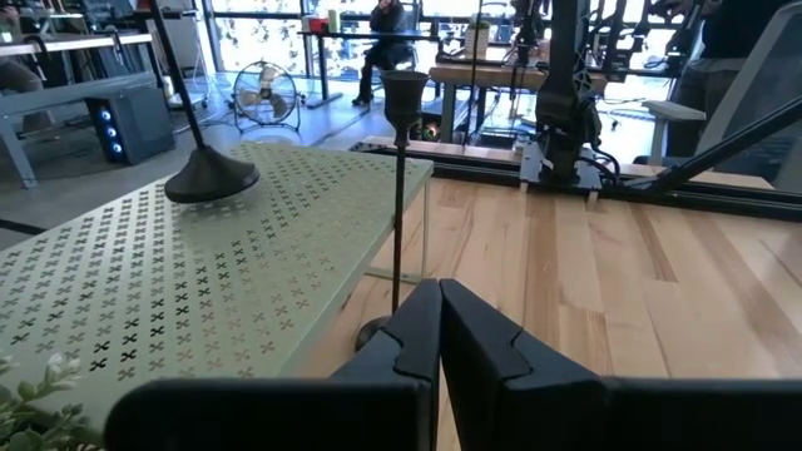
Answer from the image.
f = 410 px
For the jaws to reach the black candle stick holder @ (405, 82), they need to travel 0.01m left, 0.06m up and 0.18m forward.
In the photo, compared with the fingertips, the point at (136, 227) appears higher.
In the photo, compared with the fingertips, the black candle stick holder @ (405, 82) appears higher.
